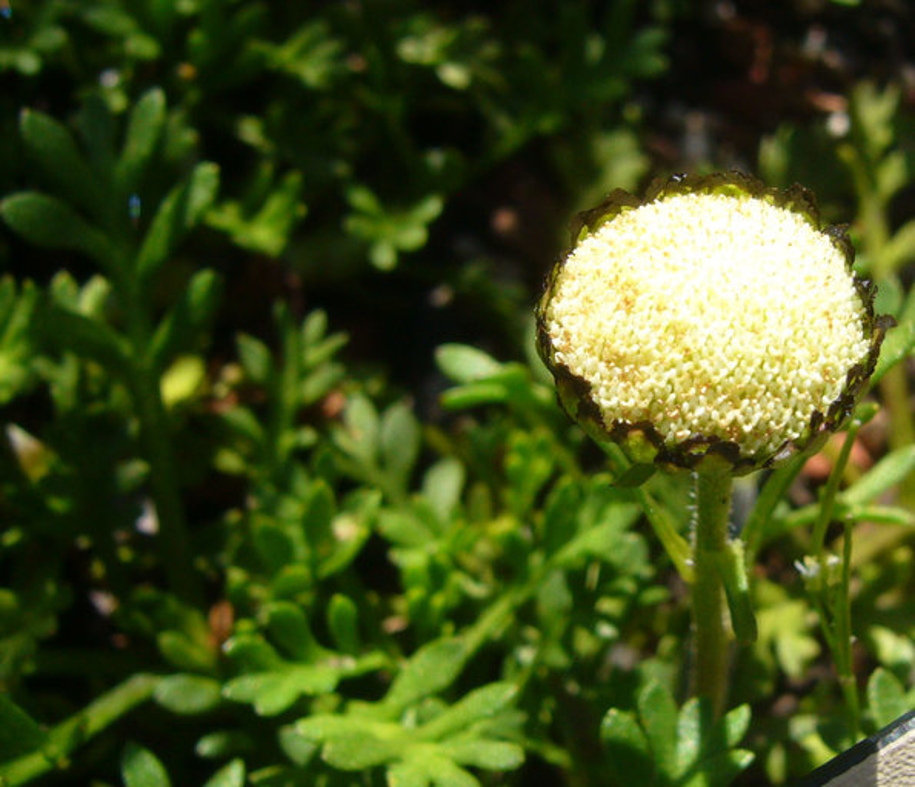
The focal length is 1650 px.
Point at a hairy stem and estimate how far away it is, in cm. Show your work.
Pixel: (709, 586)
Opposite edges: (709, 463), (715, 715)
Size in pixels = √((715 - 709)² + (715 - 463)²) = 252 px
Real size ≈ 1.1 cm
Distance = focal length · real size / size in pixels = 1650 · 1.1 / 252 = 7.2 cm
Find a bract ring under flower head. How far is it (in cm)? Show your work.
Pixel: (709, 323)
Opposite edges: (537, 314), (885, 329)
Size in pixels = √((885 - 537)² + (329 - 314)²) = 348 px
Real size ≈ 1.3 cm
Distance = focal length · real size / size in pixels = 1650 · 1.3 / 348 = 6.2 cm
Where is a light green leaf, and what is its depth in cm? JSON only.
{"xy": [280, 687], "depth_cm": 7.9}
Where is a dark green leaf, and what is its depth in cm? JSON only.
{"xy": [177, 217], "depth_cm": 8.7}
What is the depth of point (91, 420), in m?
0.093
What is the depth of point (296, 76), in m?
0.103
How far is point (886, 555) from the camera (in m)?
0.094
